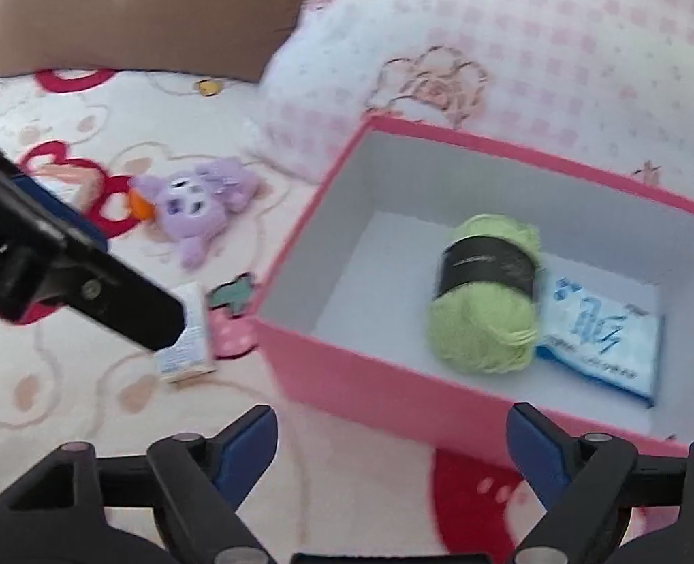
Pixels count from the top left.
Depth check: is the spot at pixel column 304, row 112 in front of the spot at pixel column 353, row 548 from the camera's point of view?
no

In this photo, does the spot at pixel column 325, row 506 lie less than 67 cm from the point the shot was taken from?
yes

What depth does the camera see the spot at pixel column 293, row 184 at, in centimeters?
49.1

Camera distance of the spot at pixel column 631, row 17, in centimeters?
33.7

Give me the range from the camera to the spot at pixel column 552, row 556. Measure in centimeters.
5.2

